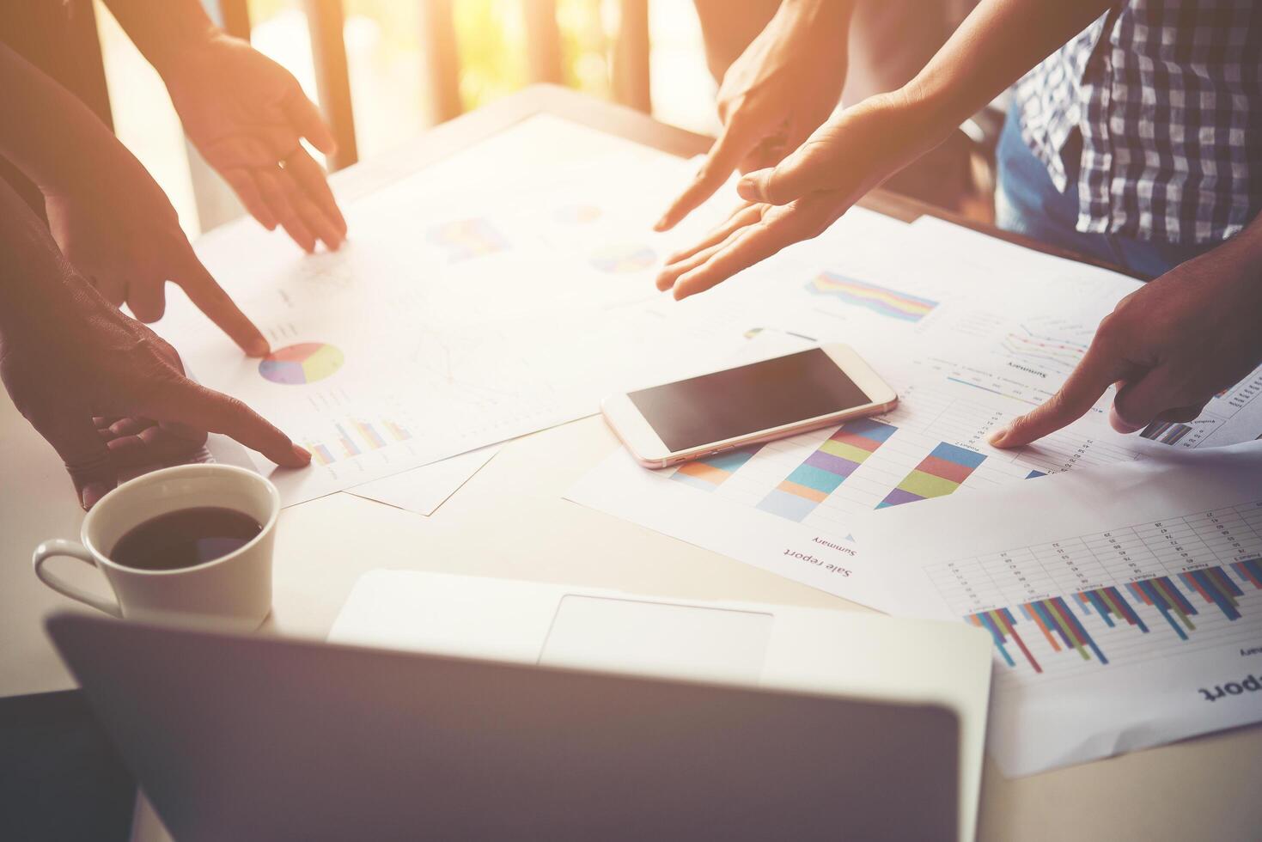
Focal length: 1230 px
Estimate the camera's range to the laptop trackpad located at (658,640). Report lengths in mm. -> approx. 501 millimetres
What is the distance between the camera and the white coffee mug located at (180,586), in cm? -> approx. 48.7 centimetres
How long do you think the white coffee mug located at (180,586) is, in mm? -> approx. 99 millimetres
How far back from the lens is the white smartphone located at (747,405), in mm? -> approx. 635 millimetres
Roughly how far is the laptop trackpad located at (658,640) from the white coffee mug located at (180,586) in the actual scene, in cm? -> approx. 19.1 centimetres
